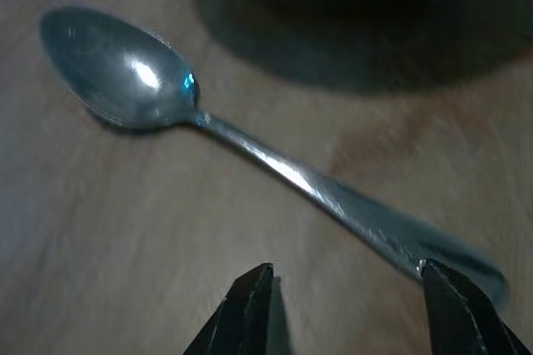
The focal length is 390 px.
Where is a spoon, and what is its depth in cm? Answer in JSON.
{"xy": [129, 77], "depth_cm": 13.0}
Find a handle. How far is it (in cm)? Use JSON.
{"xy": [404, 240], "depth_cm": 11.3}
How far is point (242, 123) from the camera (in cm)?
13.2
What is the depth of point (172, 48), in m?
0.138
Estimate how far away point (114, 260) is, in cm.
11.4
